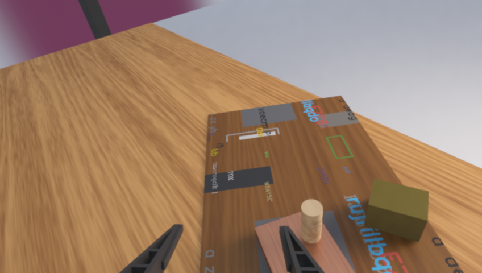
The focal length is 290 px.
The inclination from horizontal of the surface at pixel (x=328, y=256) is 0°.
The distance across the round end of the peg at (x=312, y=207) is 0.8 inches.
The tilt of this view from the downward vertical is 53°.
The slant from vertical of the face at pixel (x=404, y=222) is 0°.
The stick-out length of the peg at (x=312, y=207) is 1.8 inches.
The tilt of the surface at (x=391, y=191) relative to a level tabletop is 0°.
